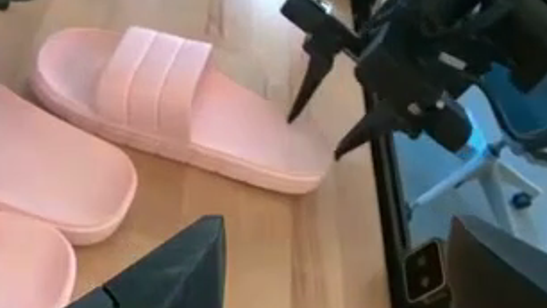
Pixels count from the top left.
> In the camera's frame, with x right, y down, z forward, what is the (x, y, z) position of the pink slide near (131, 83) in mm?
(-103, -45, 433)
